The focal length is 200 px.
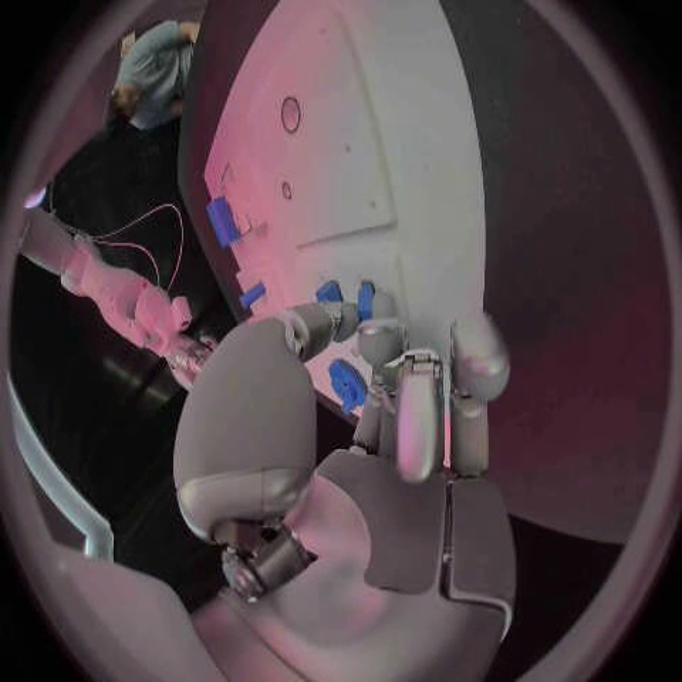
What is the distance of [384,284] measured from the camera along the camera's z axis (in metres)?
0.132

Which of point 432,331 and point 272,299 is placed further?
point 272,299

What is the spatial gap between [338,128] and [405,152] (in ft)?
0.143

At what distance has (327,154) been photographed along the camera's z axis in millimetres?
105

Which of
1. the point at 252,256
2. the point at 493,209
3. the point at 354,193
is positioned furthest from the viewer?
the point at 252,256

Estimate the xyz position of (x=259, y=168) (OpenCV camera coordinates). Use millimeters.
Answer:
(-84, -139, 152)

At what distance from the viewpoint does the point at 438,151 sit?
0.239ft

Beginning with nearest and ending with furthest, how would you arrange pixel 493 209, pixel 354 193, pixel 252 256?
1. pixel 493 209
2. pixel 354 193
3. pixel 252 256

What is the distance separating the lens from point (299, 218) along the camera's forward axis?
155 mm

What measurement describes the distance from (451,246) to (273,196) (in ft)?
0.528

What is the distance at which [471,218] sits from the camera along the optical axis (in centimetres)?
8.0

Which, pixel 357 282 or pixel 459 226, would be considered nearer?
pixel 459 226

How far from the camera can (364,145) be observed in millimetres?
89

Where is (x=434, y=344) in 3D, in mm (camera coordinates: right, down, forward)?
(68, 2, 135)

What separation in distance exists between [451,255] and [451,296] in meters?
0.022

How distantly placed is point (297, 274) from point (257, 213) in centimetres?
7.6

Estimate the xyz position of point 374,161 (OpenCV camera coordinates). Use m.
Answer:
(0.018, -0.083, 0.091)

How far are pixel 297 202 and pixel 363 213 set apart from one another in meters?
0.068

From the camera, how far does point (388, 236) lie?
11.9 cm

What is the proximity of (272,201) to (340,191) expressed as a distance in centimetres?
9.2

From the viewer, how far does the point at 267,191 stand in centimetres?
16.1

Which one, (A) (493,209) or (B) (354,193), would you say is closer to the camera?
(A) (493,209)

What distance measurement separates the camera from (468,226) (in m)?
0.084
